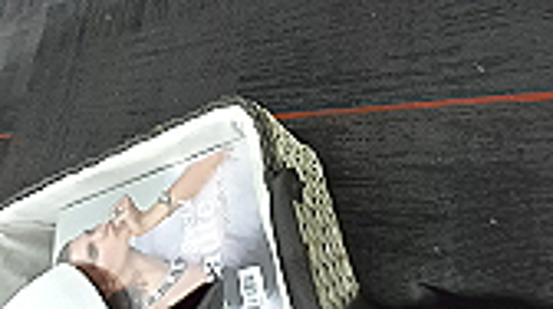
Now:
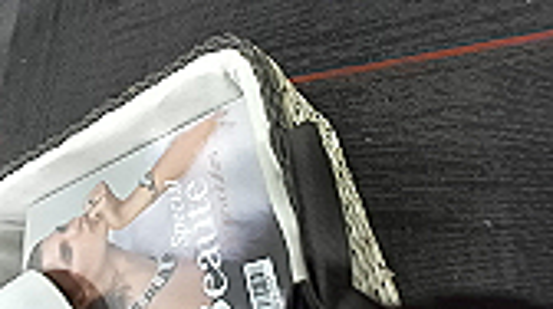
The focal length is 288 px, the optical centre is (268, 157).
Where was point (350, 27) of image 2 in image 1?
[338, 75]
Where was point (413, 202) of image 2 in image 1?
[379, 227]
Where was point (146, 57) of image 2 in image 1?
[161, 81]
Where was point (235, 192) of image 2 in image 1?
[235, 213]
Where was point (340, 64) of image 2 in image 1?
[329, 105]
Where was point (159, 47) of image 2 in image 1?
[174, 74]
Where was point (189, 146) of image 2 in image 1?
[200, 173]
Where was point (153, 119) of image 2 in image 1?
[173, 151]
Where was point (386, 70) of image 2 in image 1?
[365, 115]
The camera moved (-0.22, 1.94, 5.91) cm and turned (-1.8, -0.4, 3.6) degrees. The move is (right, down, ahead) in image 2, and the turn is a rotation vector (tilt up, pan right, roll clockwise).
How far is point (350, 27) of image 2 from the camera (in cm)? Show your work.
Match in image 1: (338, 75)
Lens distortion: small
Corrected for the turn = (338, 75) rotated by (1.8, 0.4, -3.6) degrees = (335, 61)
Parallax in y = 61 − 27 = 34 px
Pixels from centre = 61 − 157 = -96 px
Depth = (focal length × move down − pixels from centre × move ahead) / parallax = (288 × 1.94 − (-96) × 5.91) / 34 = (558.72 − (-567.36)) / 34 = 1126.08 / 34 = 33.1 cm
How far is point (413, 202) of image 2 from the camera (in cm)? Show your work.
Match in image 1: (379, 227)
Lens distortion: small
Corrected for the turn = (379, 227) rotated by (1.8, 0.4, -3.6) degrees = (384, 211)
Parallax in x = 384 − 413 = -29 px
Pixels from centre = 384 − 268 = 116 px
Depth = (focal length × move right − pixels from centre × move ahead) / parallax = (288 × (-0.22) − 116 × 5.91) / (-29) = (-63.36 − 685.56) / (-29) = -748.92 / (-29) = 25.8 cm
